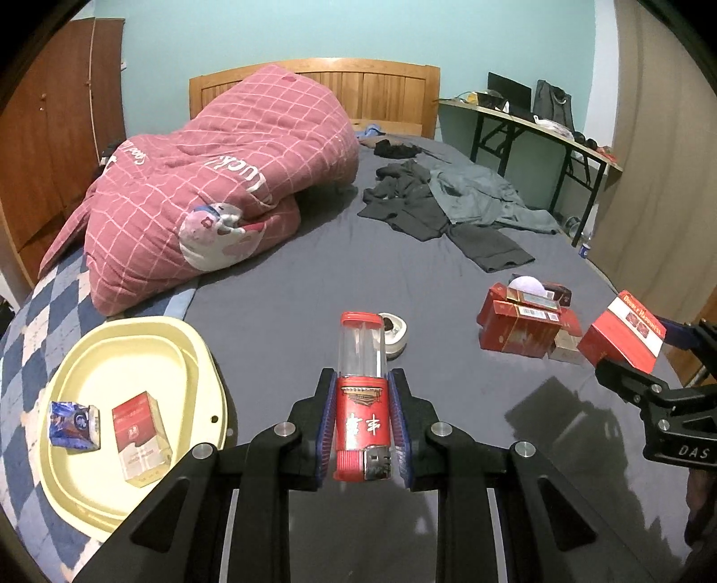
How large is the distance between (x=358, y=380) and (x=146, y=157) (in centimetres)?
72.3

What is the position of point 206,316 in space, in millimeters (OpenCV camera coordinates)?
(-206, 13, 323)

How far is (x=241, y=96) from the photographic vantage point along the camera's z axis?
1.325ft

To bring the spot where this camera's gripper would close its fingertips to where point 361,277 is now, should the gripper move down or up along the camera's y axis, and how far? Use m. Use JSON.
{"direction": "up", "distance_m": 0.076}

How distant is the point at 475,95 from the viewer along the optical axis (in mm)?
989

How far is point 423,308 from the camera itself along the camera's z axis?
13.66 inches

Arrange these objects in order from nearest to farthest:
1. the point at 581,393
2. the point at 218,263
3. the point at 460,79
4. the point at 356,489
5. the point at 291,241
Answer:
the point at 356,489 → the point at 581,393 → the point at 218,263 → the point at 291,241 → the point at 460,79

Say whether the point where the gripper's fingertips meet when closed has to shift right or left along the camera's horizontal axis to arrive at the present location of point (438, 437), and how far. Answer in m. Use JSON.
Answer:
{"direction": "right", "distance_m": 0.023}

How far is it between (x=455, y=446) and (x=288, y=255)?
0.403m

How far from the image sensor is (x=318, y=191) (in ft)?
2.095

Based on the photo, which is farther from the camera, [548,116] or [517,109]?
[548,116]

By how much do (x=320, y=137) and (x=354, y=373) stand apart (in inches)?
16.50

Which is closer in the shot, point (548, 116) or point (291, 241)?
point (291, 241)

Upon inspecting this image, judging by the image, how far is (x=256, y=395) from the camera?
252mm

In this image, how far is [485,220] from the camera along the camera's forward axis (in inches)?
20.54

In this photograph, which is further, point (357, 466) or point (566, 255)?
point (566, 255)

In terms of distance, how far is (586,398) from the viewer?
9.18 inches

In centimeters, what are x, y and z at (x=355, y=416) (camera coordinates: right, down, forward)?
(-0.3, 4.5, 10.7)

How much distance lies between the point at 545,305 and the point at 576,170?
195.9 cm

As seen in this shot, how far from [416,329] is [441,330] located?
0.101 feet

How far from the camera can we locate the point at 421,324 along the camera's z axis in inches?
12.92

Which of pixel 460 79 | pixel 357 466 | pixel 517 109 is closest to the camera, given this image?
pixel 357 466

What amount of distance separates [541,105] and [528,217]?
1.431 m

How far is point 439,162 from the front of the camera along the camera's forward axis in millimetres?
934

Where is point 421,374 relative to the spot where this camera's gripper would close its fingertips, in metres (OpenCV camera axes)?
(0.061, 0.036, 0.146)

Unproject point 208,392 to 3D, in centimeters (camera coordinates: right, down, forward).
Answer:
(-13.6, 7.5, 20.8)

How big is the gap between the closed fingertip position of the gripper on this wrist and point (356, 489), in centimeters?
13.1
